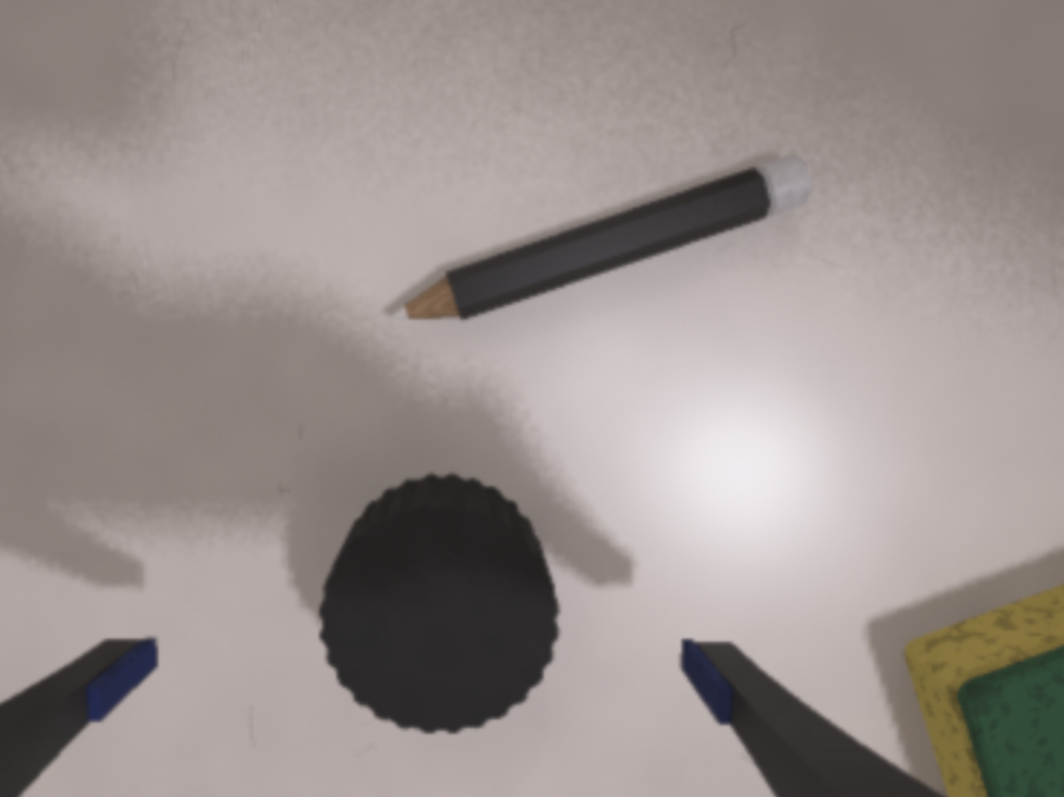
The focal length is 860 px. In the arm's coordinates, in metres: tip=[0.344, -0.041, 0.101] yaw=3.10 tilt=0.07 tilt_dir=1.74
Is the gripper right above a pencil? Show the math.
Pencil: pixel (613, 243)
Going straight down, the gripper lands at: (419, 650)
Error right in the picture: about 0.039 m
Error up in the picture: about 0.079 m
Picture right, in the arm's axes = (cos(yaw), sin(yaw)) = (cos(3.10), sin(3.10)) = (-0.999, 0.042)
Picture up, in the arm's axes = (-sin(yaw), cos(yaw)) = (-0.042, -0.999)
Move = error right * picture right + error up * picture up = 0.039 * (-0.999, 0.042) + 0.079 * (-0.042, -0.999) = (-0.042, -0.077) m
Goal = tip + move = (0.344, -0.041) + (-0.042, -0.077) = (0.302, -0.118) m
Length of the move = sqrt((-0.042)^2 + (-0.077)^2) = 0.088 m
Lined up (within 0.02 m)? 0.088 >= 0.02, so no
